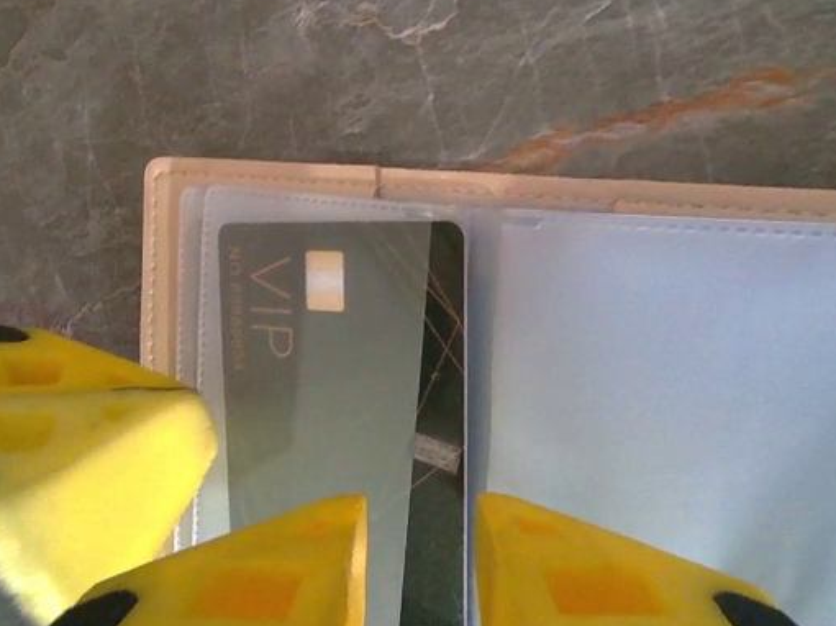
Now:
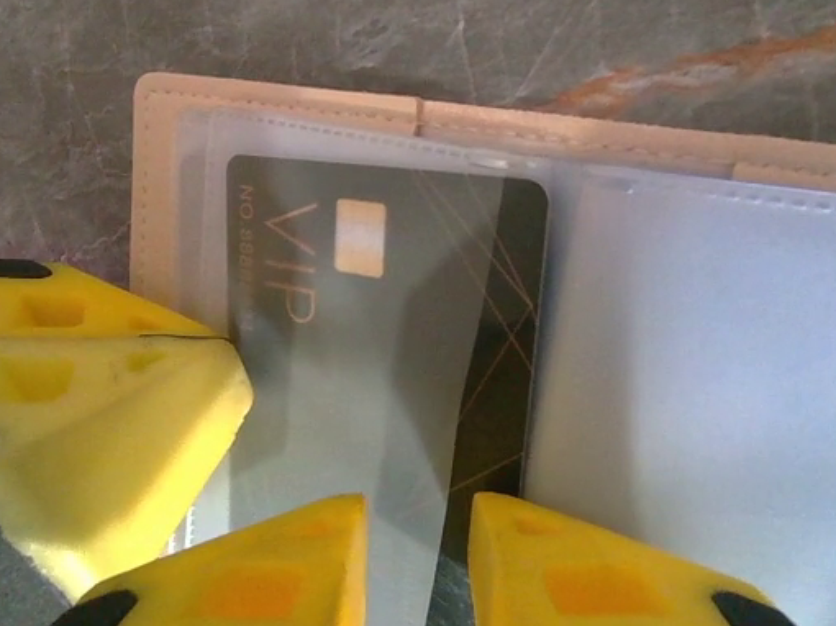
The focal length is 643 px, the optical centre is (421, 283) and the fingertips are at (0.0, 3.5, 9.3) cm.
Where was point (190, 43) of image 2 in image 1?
[200, 117]
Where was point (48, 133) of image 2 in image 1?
[70, 198]
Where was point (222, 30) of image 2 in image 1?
[228, 105]
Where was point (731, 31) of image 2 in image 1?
[642, 97]
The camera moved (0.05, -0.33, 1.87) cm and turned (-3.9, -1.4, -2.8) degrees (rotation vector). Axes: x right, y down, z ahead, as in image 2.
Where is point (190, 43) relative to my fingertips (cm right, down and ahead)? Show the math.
Same point in image 1: (200, 117)
Lens distortion: small
With the camera's turn undone = (200, 117) rotated by (3.9, 1.4, 2.8) degrees = (223, 61)
Parallax in x = 223 - 190 = 33 px
Pixels from centre = 223 - 421 = -198 px
Depth = (focal length * move right - pixels from centre * move ahead) / parallax = (643 * 0.05 - (-198) * 1.87) / 33 = (32.15 - (-370.26)) / 33 = 402.41 / 33 = 12.2 cm
Right of the camera = (x - centre x) * depth / focal length = (190 - 421) * 12.2 / 643 = -4.4 cm
Down from the camera = (y - centre y) * depth / focal length = (43 - 283) * 12.2 / 643 = -4.6 cm
Offset = (right, down, depth) - fingertips = (-4.4, -4.6, 12.2) - (0.0, 3.5, 9.3) = (-4.4, -8.1, 2.9) cm
Is that point where the fingertips would close? no
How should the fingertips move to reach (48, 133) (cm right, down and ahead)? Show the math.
Same point in image 1: (70, 198)
Lens distortion: small
With the camera's turn undone = (70, 198) rotated by (3.9, 1.4, 2.8) degrees = (92, 138)
Parallax in x = 92 - 48 = 44 px
Pixels from centre = 92 - 421 = -329 px
Depth = (focal length * move right - pixels from centre * move ahead) / parallax = (643 * 0.05 - (-329) * 1.87) / 44 = (32.15 - (-615.23)) / 44 = 647.38 / 44 = 14.7 cm
Right of the camera = (x - centre x) * depth / focal length = (48 - 421) * 14.7 / 643 = -8.5 cm
Down from the camera = (y - centre y) * depth / focal length = (133 - 283) * 14.7 / 643 = -3.4 cm
Offset = (right, down, depth) - fingertips = (-8.5, -3.4, 14.7) - (0.0, 3.5, 9.3) = (-8.5, -6.9, 5.4) cm
Is that point where the fingertips would close? no
